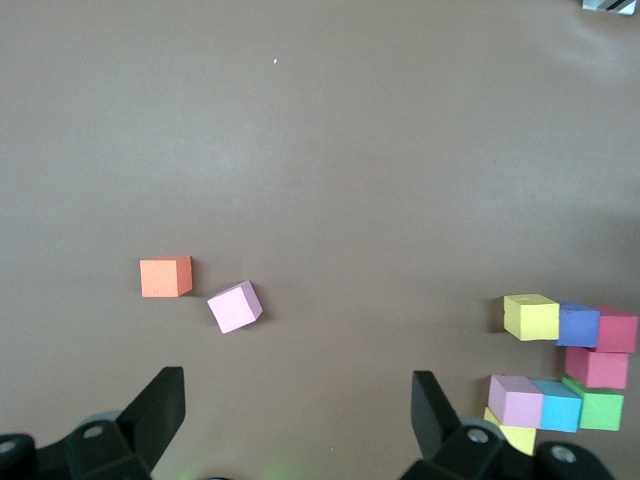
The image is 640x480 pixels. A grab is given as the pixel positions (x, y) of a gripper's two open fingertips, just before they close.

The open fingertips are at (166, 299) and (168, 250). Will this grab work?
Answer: Yes

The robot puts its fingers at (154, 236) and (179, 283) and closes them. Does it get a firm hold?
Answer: No

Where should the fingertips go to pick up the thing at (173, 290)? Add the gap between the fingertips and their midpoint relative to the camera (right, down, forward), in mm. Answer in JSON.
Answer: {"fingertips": [[166, 299], [168, 251]], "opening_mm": 81, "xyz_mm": [-261, 52, 649]}

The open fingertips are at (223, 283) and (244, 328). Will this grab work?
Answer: Yes

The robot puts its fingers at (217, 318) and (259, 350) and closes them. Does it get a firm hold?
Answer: No

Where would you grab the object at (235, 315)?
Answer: [[214, 290], [258, 321]]

